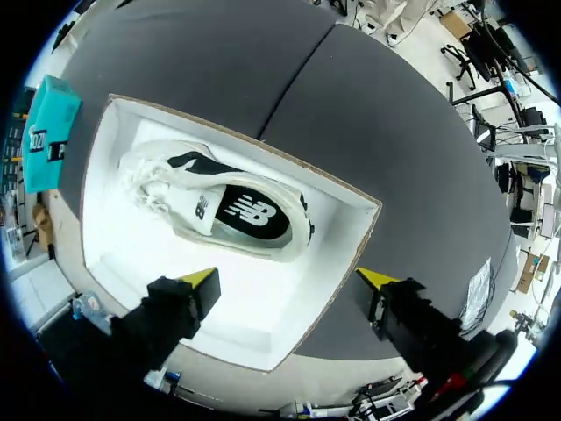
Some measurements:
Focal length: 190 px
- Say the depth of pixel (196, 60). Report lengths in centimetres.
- About 22.2 centimetres from the camera.
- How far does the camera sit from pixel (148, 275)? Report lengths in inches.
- The depth is 10.4 inches.
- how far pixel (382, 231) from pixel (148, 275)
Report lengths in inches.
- I get 17.3 inches.
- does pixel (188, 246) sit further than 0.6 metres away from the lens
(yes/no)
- No
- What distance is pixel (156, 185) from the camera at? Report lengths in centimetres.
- Around 16.2 centimetres.
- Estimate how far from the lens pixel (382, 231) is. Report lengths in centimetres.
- Pixel (382, 231) sits about 28.5 centimetres away.
